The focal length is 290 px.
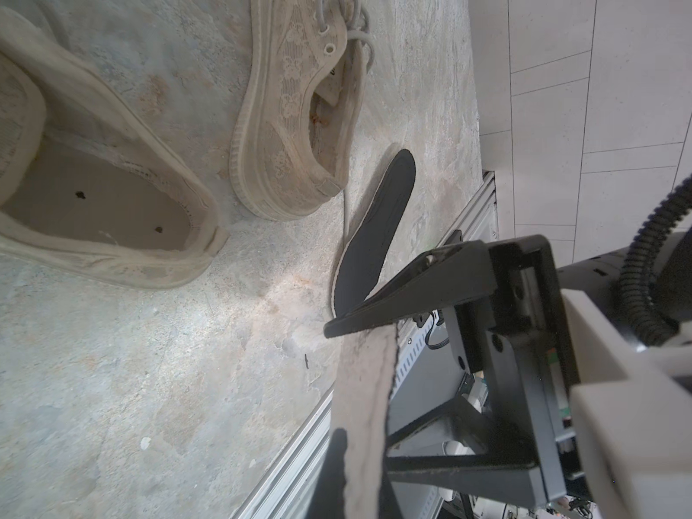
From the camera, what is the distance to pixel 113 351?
0.637 feet

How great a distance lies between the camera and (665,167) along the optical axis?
50.8 centimetres

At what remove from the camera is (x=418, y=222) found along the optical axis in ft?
1.517

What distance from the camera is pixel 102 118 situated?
14.6cm

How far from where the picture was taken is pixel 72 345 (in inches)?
7.09

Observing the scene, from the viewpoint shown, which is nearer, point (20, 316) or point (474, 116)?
point (20, 316)

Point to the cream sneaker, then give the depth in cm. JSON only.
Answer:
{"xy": [142, 265], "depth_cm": 14.1}

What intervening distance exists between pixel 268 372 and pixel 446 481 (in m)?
0.204

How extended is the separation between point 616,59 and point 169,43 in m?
0.648

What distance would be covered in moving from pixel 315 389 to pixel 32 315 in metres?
0.247

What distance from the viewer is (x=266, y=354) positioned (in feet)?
0.922

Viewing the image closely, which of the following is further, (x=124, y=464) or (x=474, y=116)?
(x=474, y=116)

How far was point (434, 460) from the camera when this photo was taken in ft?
0.406

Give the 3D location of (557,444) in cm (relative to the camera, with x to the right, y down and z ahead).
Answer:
(9.0, 7.4, 11.7)

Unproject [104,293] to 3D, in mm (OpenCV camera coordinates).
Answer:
(-155, 21, 189)

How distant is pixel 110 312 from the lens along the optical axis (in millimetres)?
192

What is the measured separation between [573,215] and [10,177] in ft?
2.675

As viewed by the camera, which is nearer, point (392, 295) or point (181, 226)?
point (392, 295)
